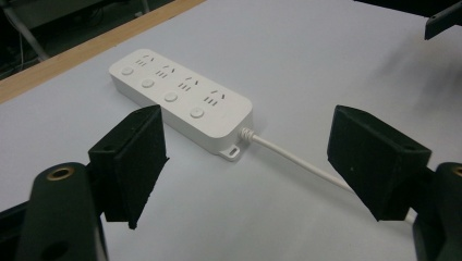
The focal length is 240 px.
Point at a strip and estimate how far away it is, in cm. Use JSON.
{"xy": [182, 100], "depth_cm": 27.2}
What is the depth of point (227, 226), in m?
0.211
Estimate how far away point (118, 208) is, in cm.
7.7
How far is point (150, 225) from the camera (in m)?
0.214
